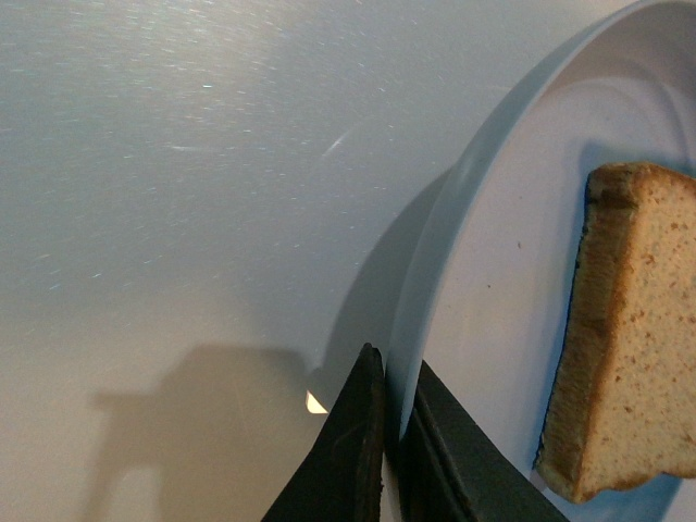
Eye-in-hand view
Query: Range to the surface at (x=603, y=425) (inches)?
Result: 5.5 inches
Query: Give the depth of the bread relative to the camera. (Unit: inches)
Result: 5.4 inches
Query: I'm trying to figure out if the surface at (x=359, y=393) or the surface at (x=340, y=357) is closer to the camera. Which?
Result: the surface at (x=359, y=393)
